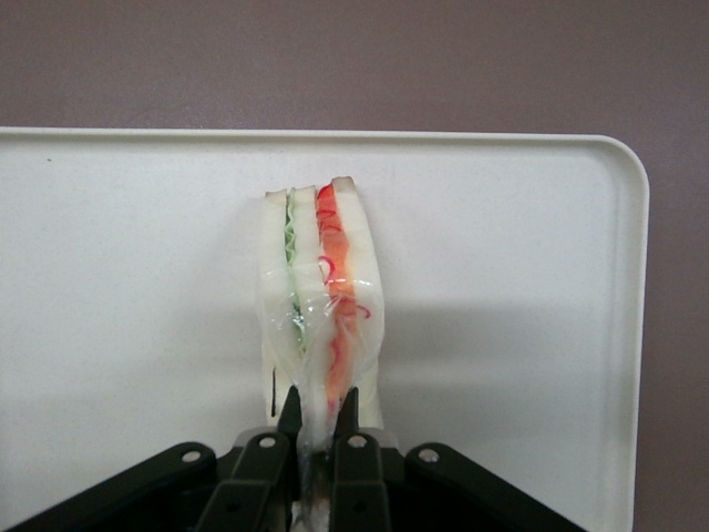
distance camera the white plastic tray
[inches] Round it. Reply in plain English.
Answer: The camera sees the white plastic tray at a depth of 10 inches.
